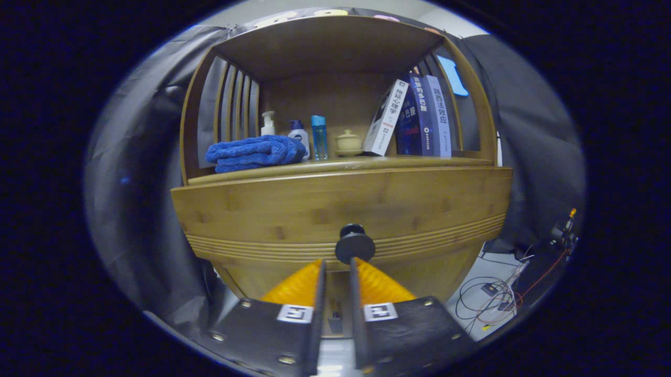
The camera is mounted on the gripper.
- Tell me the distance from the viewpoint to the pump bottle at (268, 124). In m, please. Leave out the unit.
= 0.442
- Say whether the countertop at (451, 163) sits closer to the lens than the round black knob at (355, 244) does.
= no
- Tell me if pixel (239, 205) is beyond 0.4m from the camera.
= no
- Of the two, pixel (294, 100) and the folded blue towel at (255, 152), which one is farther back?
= pixel (294, 100)
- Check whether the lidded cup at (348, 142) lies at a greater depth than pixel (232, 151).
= yes
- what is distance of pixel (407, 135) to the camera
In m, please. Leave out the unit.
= 0.425
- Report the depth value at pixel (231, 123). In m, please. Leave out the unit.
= 0.331
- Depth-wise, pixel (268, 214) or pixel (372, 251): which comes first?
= pixel (372, 251)
